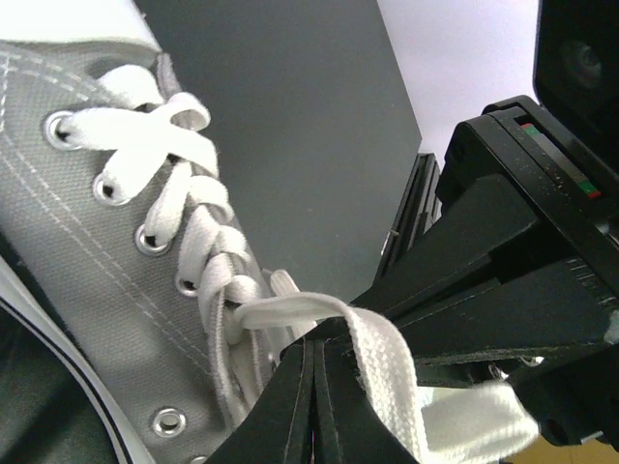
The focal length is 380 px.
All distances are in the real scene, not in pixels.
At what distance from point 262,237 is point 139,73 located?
13.0 centimetres

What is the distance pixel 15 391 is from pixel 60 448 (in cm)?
2.3

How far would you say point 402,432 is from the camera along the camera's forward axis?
78 mm

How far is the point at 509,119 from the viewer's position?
111mm

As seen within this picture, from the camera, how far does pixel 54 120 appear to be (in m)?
0.085

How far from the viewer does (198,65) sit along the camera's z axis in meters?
0.200

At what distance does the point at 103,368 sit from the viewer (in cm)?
9.5

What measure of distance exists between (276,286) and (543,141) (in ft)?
0.295

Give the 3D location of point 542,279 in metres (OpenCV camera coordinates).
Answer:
(0.054, 0.010, 0.088)

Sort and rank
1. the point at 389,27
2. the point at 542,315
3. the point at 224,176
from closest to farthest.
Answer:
the point at 542,315 → the point at 224,176 → the point at 389,27

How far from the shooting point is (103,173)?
0.090 m

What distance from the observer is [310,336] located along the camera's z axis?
0.100 m

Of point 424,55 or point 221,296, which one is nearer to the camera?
point 221,296

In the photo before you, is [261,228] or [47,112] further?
[261,228]

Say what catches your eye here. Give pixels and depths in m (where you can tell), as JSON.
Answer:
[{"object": "eyelets", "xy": [155, 240], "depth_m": 0.099}, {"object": "flat white lace", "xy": [382, 382]}]

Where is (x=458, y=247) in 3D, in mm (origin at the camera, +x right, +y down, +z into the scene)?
(38, 3, 97)

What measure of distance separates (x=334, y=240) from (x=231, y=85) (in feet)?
0.441

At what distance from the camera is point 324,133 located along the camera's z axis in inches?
12.50
